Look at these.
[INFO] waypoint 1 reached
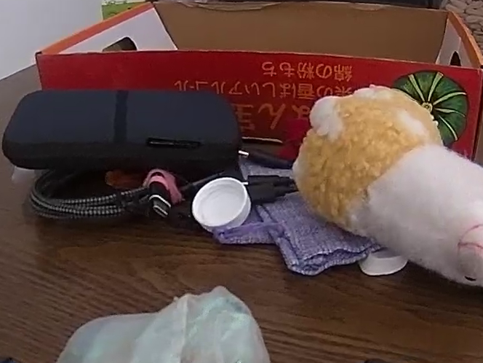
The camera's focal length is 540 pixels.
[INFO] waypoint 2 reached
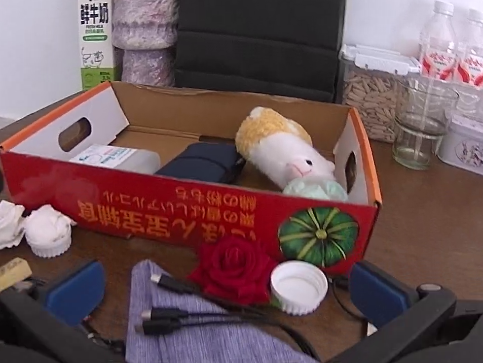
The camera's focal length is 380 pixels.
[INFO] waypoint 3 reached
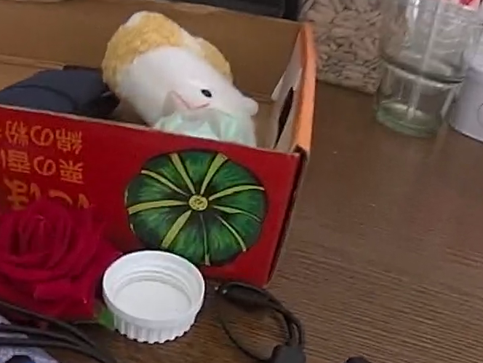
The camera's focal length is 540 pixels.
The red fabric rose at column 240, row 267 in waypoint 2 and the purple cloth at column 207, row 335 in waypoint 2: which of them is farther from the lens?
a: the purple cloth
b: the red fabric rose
b: the red fabric rose
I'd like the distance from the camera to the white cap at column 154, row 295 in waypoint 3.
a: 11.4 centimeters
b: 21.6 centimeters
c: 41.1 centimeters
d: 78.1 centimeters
b: 21.6 centimeters
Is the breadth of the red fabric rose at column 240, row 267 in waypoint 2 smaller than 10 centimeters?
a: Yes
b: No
a: Yes
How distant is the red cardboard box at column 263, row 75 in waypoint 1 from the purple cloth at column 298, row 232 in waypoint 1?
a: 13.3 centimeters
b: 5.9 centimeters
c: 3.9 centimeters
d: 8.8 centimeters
a: 13.3 centimeters
